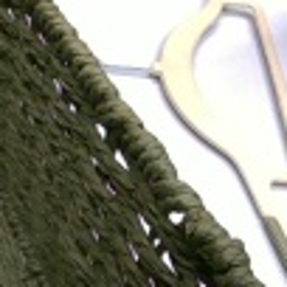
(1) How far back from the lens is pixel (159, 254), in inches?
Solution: Roughly 6.0 inches.
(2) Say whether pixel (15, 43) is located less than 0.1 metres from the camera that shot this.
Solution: No.
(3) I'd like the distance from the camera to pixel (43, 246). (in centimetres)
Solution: Roughly 23.4 centimetres.
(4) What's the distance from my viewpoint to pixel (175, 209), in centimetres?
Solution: Roughly 13.9 centimetres.
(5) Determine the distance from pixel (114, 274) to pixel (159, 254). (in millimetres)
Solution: Roughly 28 millimetres.
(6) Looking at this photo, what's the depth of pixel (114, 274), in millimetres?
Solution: Roughly 175 millimetres.
